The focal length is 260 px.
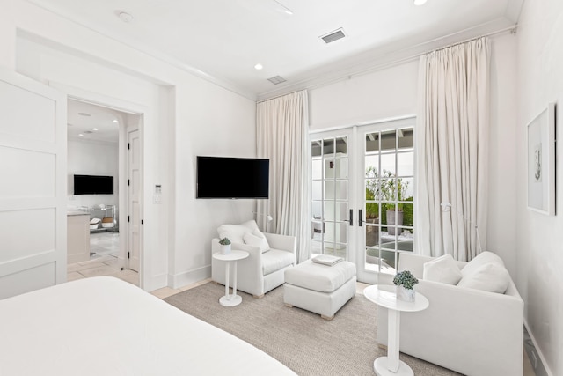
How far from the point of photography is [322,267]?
3.02 m

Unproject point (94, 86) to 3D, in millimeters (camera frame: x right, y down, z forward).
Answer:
(-2070, -1120, 2916)

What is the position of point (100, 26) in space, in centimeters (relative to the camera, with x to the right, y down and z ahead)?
(-189, -169, 276)

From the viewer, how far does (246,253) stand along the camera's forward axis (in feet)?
10.6

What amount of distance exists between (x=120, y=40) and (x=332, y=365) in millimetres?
3827

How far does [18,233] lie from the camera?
2143mm

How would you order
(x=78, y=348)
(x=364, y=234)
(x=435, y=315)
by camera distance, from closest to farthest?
(x=78, y=348), (x=435, y=315), (x=364, y=234)

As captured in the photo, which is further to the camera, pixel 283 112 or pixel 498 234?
pixel 283 112

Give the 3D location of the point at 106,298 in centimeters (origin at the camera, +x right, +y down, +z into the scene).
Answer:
(-99, 62, 148)

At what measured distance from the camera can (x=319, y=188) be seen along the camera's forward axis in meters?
4.22

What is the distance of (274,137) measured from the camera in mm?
4496

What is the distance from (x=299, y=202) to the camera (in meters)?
4.17

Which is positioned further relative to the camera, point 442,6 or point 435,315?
point 442,6

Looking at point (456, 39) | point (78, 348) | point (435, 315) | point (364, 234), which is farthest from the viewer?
point (364, 234)

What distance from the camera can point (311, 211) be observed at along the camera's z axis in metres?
4.29

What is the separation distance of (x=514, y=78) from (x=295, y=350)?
11.1 feet

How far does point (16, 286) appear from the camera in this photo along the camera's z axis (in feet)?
7.00

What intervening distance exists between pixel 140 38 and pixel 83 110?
9.60 ft

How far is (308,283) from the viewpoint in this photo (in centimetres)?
279

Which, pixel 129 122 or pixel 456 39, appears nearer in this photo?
pixel 456 39

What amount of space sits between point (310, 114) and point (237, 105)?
1268 millimetres

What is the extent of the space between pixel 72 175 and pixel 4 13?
6642 millimetres

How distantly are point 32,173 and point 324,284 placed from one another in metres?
2.82
